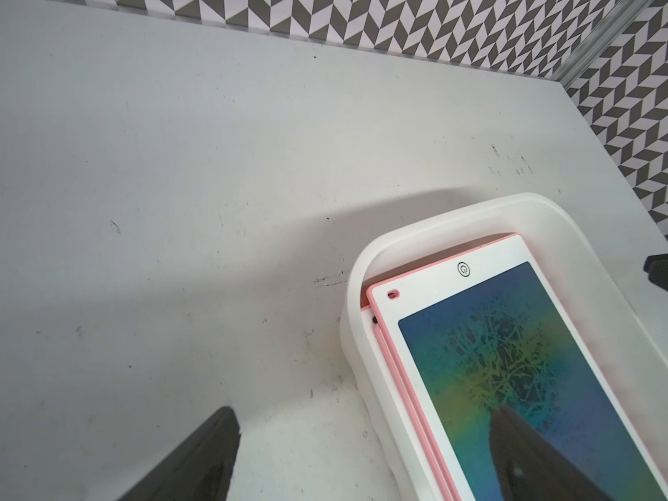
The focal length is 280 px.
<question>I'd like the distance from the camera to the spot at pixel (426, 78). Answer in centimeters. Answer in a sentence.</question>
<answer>The depth of the spot at pixel (426, 78) is 43.7 cm.</answer>
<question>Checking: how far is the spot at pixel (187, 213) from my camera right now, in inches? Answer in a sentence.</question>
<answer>Along the camera's viewing axis, the spot at pixel (187, 213) is 8.9 in out.</answer>
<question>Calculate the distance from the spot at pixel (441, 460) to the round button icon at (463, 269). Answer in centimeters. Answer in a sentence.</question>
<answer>From the spot at pixel (441, 460) to the round button icon at (463, 269) it is 12.3 cm.</answer>
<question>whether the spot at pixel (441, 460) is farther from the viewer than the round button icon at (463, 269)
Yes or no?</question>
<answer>no</answer>
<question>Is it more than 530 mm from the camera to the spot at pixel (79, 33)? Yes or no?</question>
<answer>no</answer>
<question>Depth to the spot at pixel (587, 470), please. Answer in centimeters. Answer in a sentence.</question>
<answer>The spot at pixel (587, 470) sits 18.4 cm from the camera.</answer>
